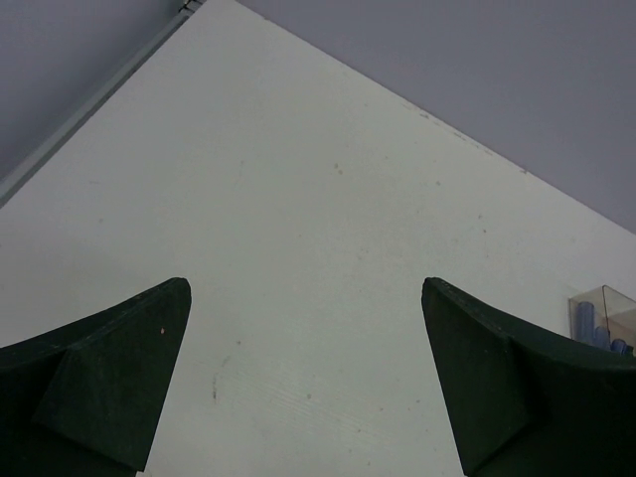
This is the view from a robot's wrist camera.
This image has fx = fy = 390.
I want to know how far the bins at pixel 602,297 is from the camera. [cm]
59.4
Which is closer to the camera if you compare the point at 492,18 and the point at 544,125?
point at 492,18
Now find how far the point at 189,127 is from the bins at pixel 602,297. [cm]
65.5
